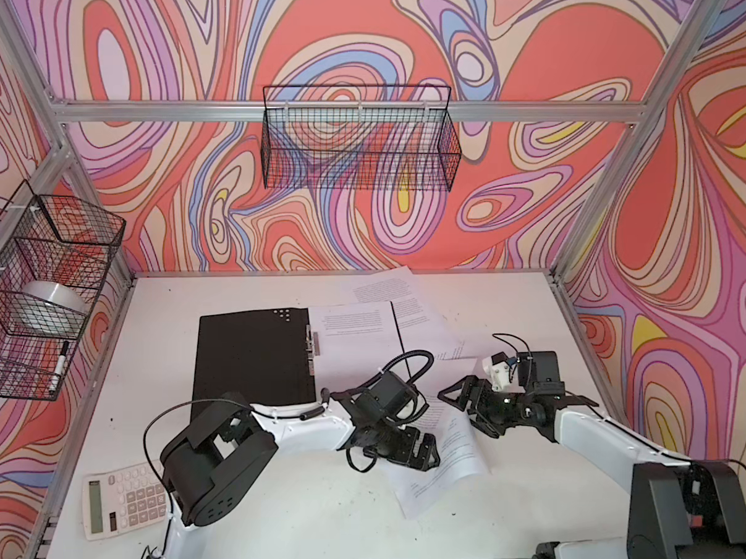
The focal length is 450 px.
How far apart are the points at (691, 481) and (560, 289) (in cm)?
88.2
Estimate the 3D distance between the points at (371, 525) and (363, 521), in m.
0.017
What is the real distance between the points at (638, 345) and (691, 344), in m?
0.149
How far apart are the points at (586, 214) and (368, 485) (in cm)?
85.6
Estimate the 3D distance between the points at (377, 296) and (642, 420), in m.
0.645
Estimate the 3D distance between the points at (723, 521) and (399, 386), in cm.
39.8
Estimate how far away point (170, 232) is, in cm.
117.2
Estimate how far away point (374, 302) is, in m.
1.179
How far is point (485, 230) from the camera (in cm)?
118.6
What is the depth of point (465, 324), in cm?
113.4
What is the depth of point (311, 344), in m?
1.072
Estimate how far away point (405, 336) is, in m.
1.101
